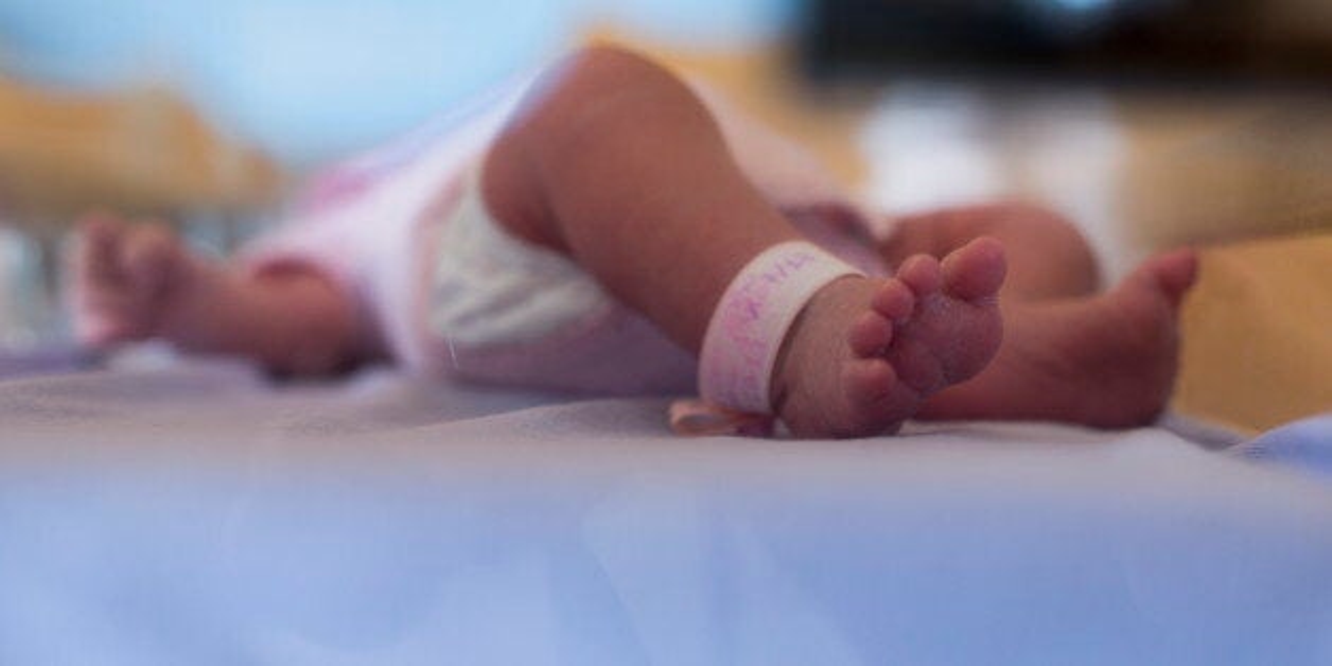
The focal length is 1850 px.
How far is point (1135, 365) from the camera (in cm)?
44.1
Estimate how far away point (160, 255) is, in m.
0.555
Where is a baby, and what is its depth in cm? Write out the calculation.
Location: (656, 276)
Endpoints: (88, 225), (1173, 319)
Span in the image = √((1173 − 88)² + (319 − 225)²) = 1089 px
True span ≈ 26.0 cm
Depth = focal length × true span / span in the image = 1850 × 26.0 / 1089 = 44.2 cm
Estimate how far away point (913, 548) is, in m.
0.321
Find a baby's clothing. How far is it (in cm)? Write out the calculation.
Location: (507, 278)
Endpoints: (253, 266), (877, 259)
Span in the image = √((877 − 253)² + (266 − 259)²) = 624 px
True span ≈ 16.8 cm
Depth = focal length × true span / span in the image = 1850 × 16.8 / 624 = 49.8 cm
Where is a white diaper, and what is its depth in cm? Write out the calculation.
Location: (537, 314)
Endpoints: (433, 259), (681, 391)
Span in the image = √((681 − 433)² + (391 − 259)²) = 281 px
True span ≈ 7.2 cm
Depth = focal length × true span / span in the image = 1850 × 7.2 / 281 = 47.4 cm
